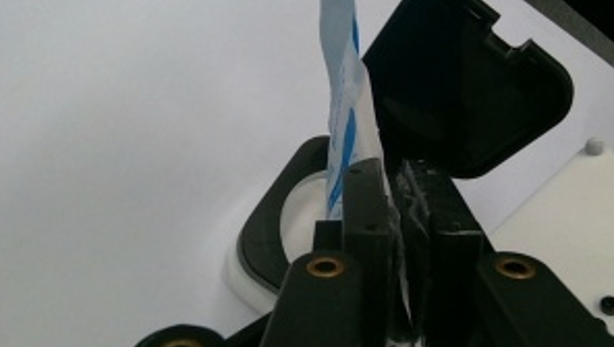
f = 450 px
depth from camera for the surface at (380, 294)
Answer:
The distance from the camera to the surface at (380, 294) is 8.1 cm.
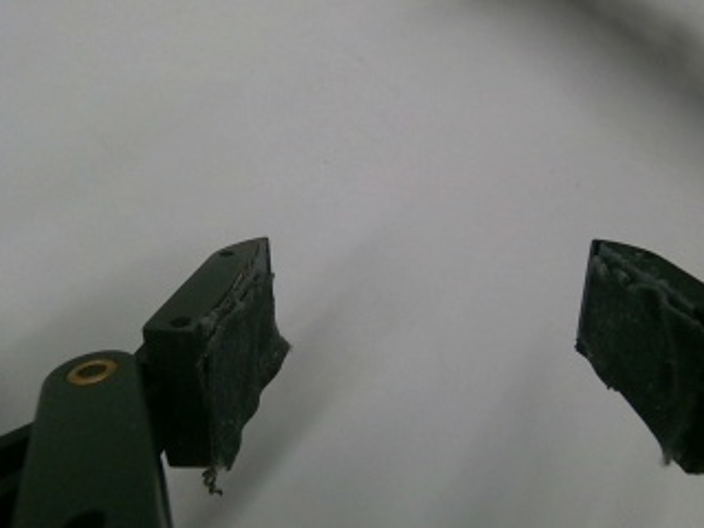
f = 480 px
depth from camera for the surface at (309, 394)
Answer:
The distance from the camera to the surface at (309, 394) is 13.4 cm.
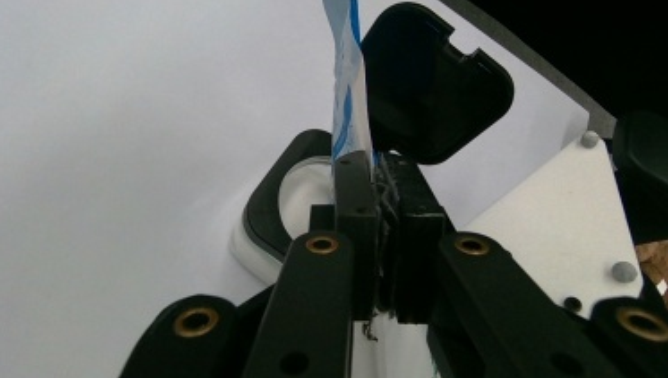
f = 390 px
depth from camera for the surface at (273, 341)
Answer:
The distance from the camera to the surface at (273, 341) is 5.3 cm.
